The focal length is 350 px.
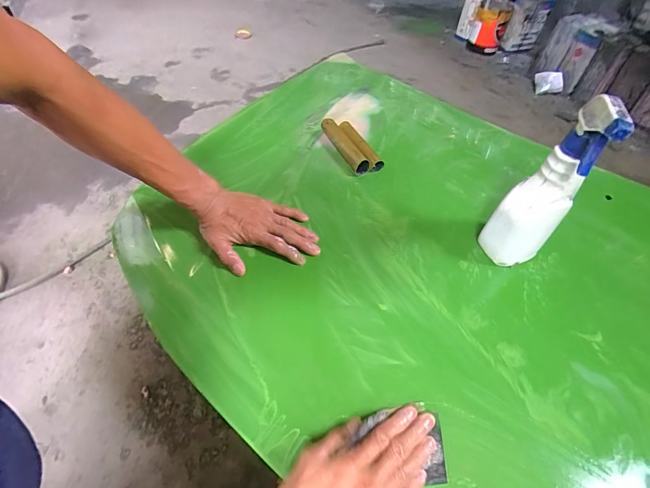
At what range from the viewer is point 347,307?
0.452 meters

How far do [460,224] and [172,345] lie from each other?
0.443 metres

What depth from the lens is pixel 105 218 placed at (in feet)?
3.244

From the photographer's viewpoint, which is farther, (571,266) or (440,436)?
(571,266)

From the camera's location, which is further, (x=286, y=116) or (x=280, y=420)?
(x=286, y=116)

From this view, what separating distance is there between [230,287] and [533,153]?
559 millimetres

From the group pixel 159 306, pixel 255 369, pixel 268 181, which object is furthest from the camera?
pixel 268 181

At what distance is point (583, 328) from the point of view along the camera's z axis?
0.440m

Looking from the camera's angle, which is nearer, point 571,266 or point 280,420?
point 280,420

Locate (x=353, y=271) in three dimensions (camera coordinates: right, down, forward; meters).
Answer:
(0.039, 0.037, 0.481)

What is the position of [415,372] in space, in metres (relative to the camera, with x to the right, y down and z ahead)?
(0.103, 0.147, 0.404)

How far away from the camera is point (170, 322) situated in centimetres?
47.5

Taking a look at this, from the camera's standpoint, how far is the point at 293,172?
616 millimetres

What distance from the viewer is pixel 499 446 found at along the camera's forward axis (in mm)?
365

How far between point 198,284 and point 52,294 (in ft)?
1.901

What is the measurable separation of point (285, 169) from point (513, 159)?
1.329 feet

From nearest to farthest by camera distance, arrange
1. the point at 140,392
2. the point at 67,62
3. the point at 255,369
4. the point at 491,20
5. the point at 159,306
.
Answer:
the point at 67,62 → the point at 255,369 → the point at 159,306 → the point at 140,392 → the point at 491,20

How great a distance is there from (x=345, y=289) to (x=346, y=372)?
0.106 m

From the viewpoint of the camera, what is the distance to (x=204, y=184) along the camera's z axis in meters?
0.492

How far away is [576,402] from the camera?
385mm

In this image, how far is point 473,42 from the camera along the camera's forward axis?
1.926 m

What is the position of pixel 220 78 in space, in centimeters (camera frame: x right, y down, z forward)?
(-45.3, -72.1, 153.8)

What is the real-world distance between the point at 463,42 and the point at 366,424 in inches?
85.99
